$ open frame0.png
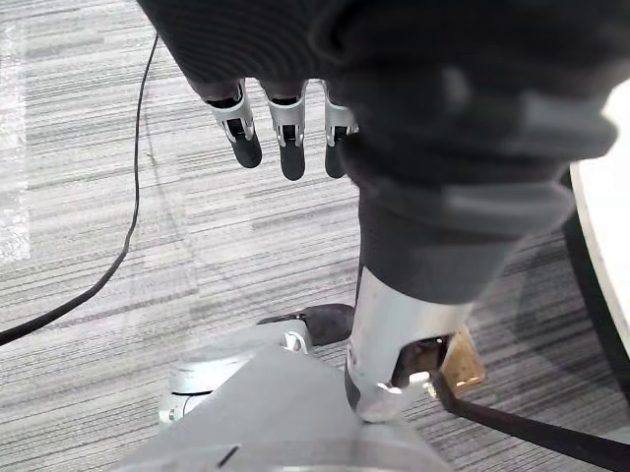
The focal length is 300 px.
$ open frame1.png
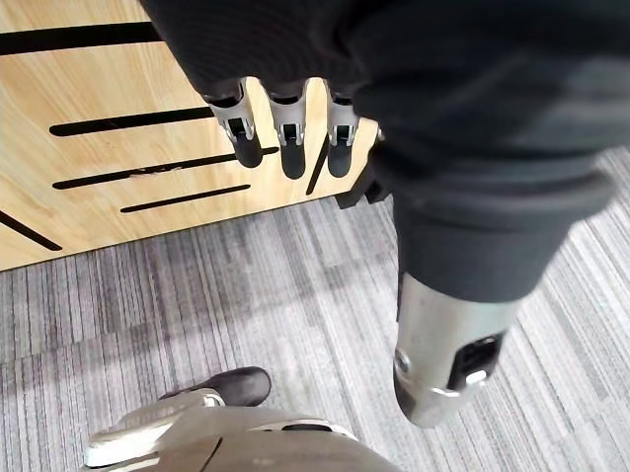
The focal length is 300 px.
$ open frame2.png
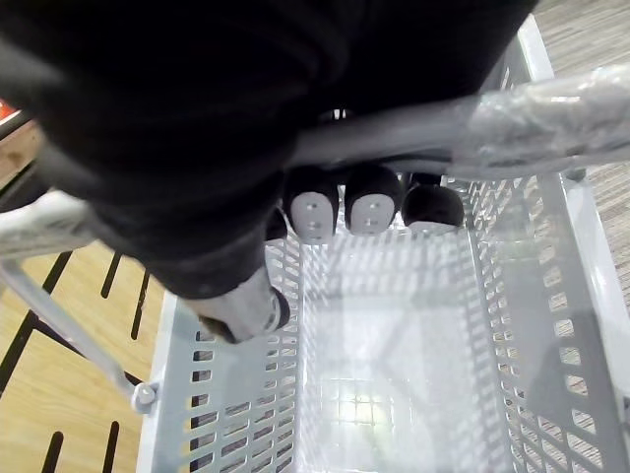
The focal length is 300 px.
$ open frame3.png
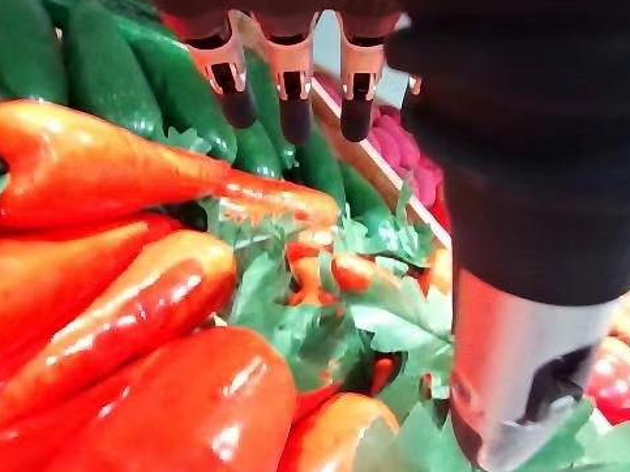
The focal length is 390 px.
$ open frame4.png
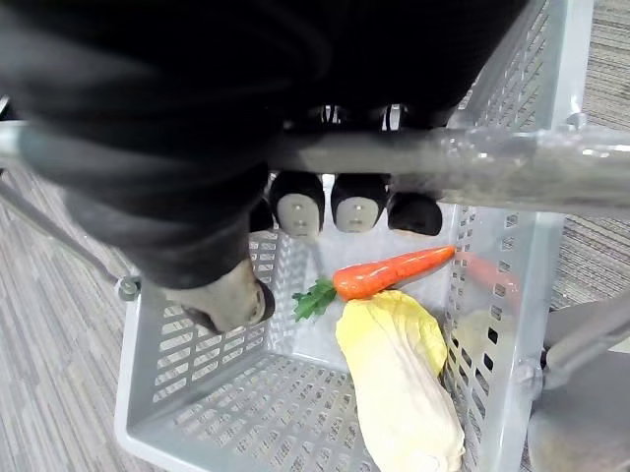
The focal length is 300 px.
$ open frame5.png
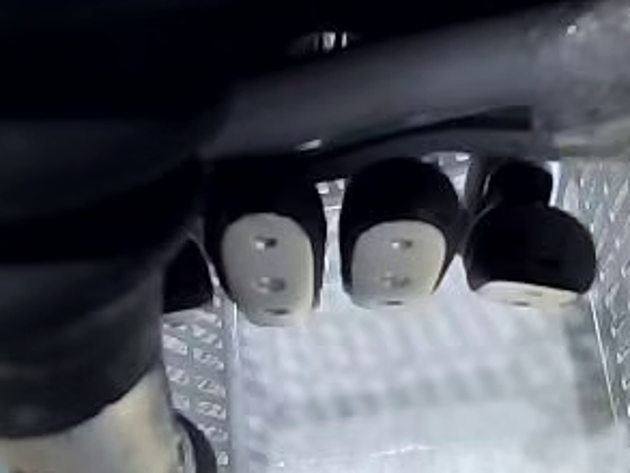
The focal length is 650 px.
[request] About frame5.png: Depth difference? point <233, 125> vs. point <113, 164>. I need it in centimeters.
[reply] 2.7 centimetres
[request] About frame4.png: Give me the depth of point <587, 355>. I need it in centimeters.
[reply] 14.3 centimetres
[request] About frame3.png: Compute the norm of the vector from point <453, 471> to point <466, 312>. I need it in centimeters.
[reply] 7.2 centimetres
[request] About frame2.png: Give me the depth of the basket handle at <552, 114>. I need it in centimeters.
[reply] 6.3 centimetres
